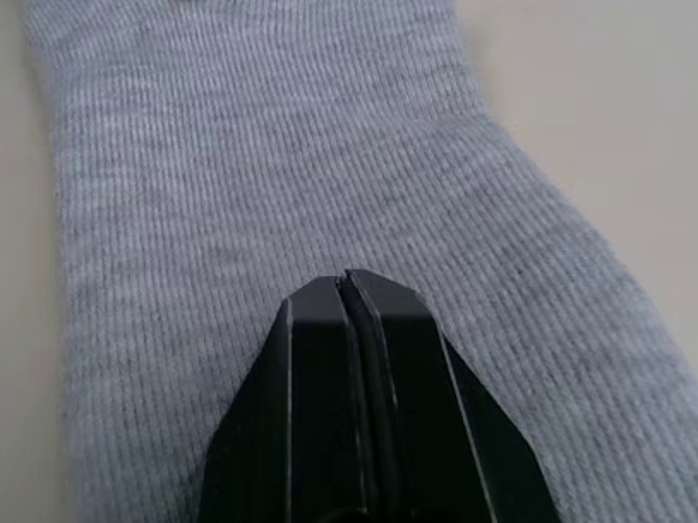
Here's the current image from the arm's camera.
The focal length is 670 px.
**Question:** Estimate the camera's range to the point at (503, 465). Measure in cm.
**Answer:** About 6 cm.

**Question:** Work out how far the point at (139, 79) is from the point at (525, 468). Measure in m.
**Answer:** About 0.09 m.

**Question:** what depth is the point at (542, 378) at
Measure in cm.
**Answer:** About 9 cm.

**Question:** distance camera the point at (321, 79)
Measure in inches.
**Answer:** About 5 in.

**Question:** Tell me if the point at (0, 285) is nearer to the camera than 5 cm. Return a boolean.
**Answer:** False

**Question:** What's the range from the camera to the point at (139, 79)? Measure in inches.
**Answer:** About 5 in.

